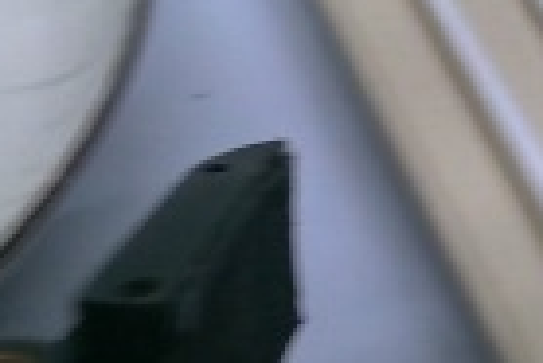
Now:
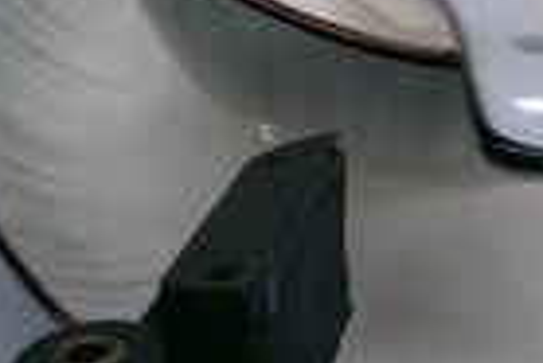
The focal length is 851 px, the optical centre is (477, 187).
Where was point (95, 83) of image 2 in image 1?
out of view
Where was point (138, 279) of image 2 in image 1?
out of view
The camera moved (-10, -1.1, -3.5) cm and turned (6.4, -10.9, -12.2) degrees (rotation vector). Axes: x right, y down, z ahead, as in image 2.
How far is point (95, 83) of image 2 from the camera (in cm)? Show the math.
Same point in image 1: out of view, so can't triangulate
Depth by eye ≈ 17.4 cm
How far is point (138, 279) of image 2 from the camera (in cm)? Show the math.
Same point in image 1: out of view, so can't triangulate
Depth by eye ≈ 15.0 cm
